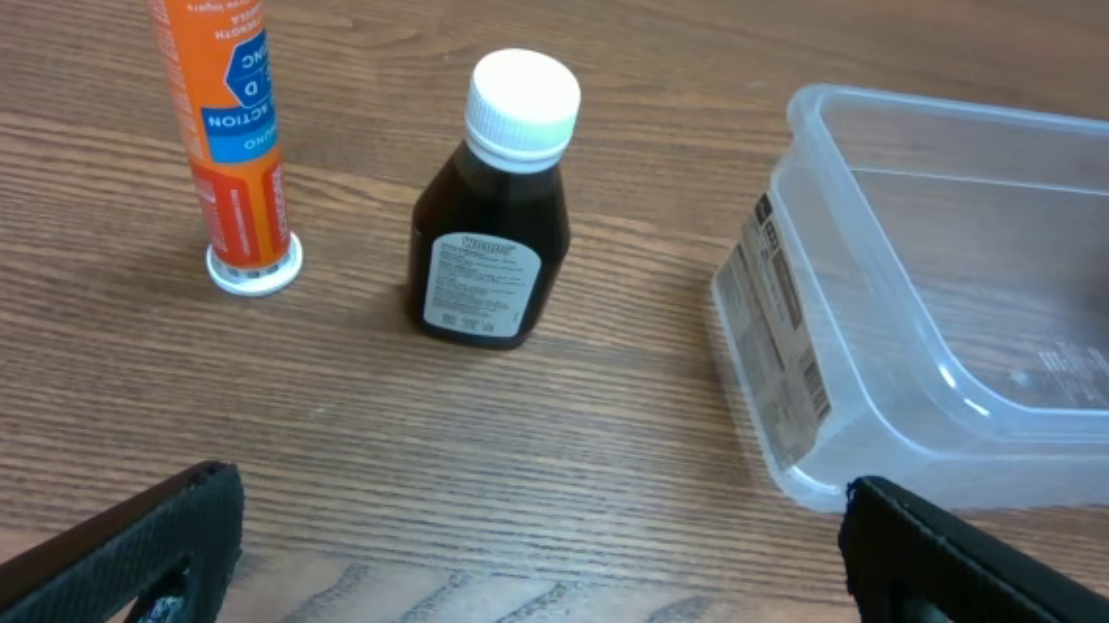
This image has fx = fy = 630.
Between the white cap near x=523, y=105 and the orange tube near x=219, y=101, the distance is 83mm.
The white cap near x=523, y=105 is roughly 27mm across.
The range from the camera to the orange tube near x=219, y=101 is 169mm.
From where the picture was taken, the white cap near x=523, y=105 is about 159mm away.
